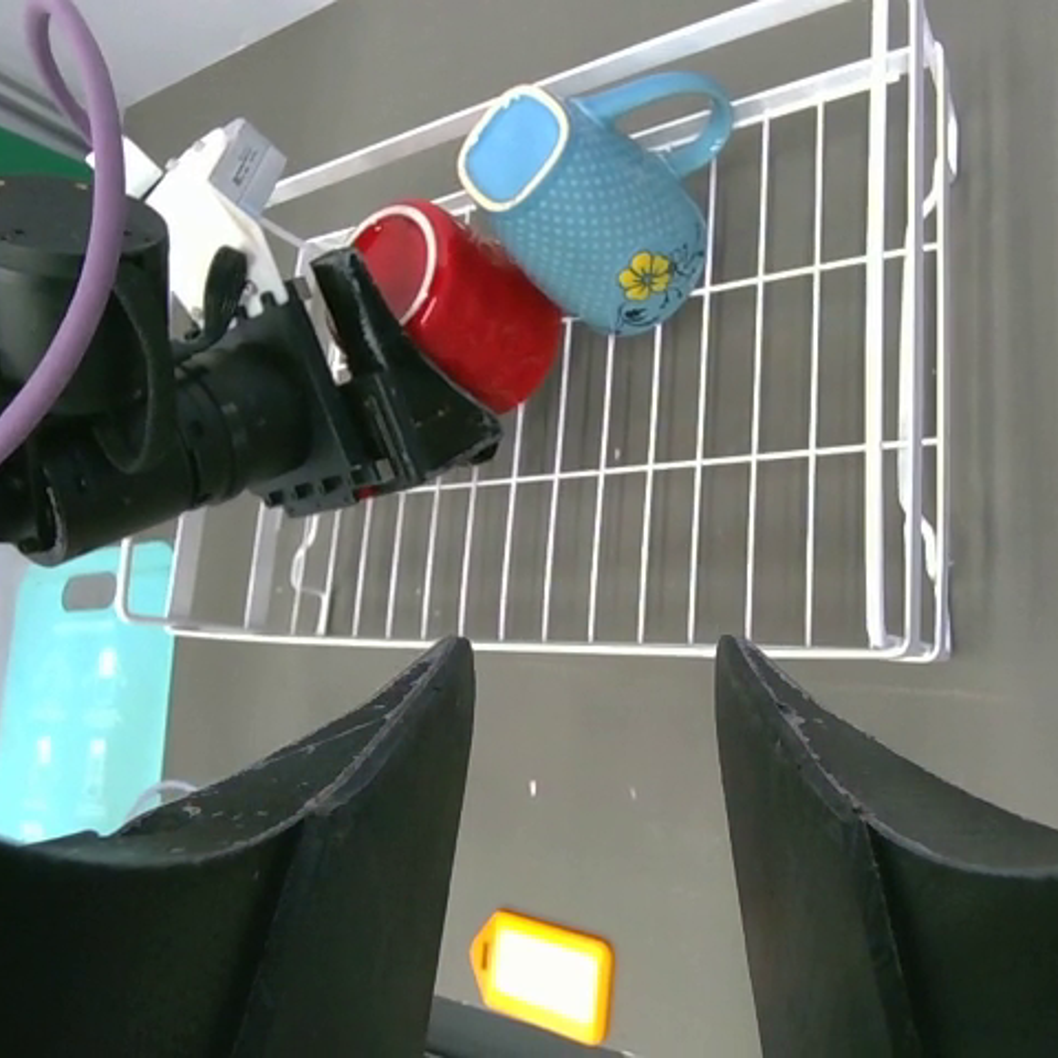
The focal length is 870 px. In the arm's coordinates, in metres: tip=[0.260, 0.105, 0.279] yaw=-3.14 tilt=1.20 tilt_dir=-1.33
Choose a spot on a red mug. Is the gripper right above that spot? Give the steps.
Red mug: pixel (455, 292)
Spot straight below the gripper: (917, 719)
Error right in the image ≈ -0.158 m
Error up in the image ≈ 0.184 m
Image right, in the arm's axes = (cos(yaw), sin(yaw)) = (cos(-3.14), sin(-3.14)) = (-1.000, -0.002)
Image up, in the arm's axes = (-sin(yaw), cos(yaw)) = (0.002, -1.000)
Move = error right · image right + error up · image up = -0.158 · (-1.000, -0.002) + 0.184 · (0.002, -1.000) = (0.158, -0.184) m
Target = tip + move = (0.260, 0.105) + (0.158, -0.184) = (0.418, -0.079) m
Distance to move = √(0.158² + (-0.184)²) = 0.243 m
Lined up (within 0.02 m)? 0.243 ≥ 0.02, so no
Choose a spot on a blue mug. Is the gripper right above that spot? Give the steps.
Blue mug: pixel (594, 210)
Spot straight below the gripper: (917, 719)
Error right in the image ≈ -0.087 m
Error up in the image ≈ 0.202 m
Image right, in the arm's axes = (cos(yaw), sin(yaw)) = (cos(-3.14), sin(-3.14)) = (-1.000, -0.002)
Image up, in the arm's axes = (-sin(yaw), cos(yaw)) = (0.002, -1.000)
Move = error right · image right + error up · image up = -0.087 · (-1.000, -0.002) + 0.202 · (0.002, -1.000) = (0.087, -0.202) m
Target = tip + move = (0.260, 0.105) + (0.087, -0.202) = (0.347, -0.097) m
Distance to move = √(0.087² + (-0.202)²) = 0.220 m
Lined up (within 0.02 m)? 0.220 ≥ 0.02, so no
